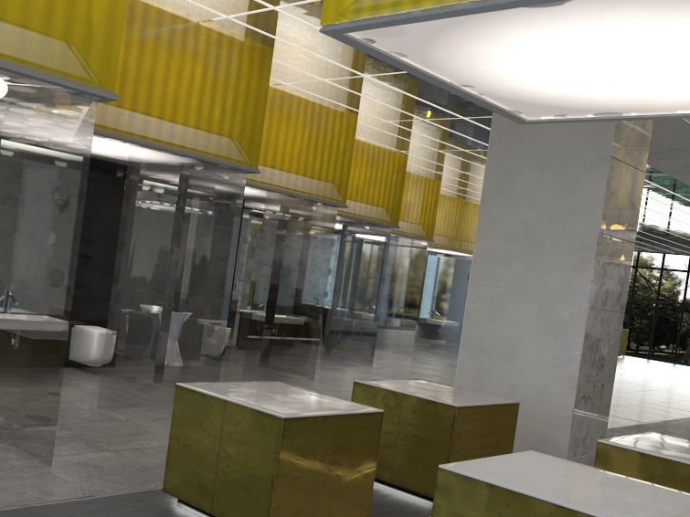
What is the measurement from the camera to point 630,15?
5459mm

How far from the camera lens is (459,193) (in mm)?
30838

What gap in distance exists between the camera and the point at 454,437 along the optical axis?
29.7ft

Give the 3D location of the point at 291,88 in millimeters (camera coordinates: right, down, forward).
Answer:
(-1029, -3345, 15757)

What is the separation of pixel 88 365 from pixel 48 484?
7.40 metres

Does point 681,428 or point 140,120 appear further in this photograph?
point 681,428

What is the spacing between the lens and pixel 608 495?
5.88 meters

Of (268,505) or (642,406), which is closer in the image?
(268,505)

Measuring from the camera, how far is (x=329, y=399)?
789 cm

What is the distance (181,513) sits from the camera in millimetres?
7037

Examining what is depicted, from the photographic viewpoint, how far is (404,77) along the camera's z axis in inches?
566

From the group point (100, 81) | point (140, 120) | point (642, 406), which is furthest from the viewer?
point (642, 406)

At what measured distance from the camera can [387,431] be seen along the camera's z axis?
31.0ft

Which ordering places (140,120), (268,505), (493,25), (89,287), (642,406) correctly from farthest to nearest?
1. (642,406)
2. (89,287)
3. (140,120)
4. (268,505)
5. (493,25)

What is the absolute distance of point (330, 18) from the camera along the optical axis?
5928 mm

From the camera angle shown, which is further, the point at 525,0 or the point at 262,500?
the point at 262,500

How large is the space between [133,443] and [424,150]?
1441 cm

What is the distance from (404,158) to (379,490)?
47.3 feet

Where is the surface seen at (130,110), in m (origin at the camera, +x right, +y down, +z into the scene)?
(-2.91, -2.09, 10.61)

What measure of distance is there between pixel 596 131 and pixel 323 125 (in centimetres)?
642

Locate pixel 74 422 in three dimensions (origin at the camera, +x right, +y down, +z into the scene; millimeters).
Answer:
(-3430, 2150, 9646)

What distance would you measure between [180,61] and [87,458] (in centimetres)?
602

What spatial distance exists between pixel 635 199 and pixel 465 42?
714cm
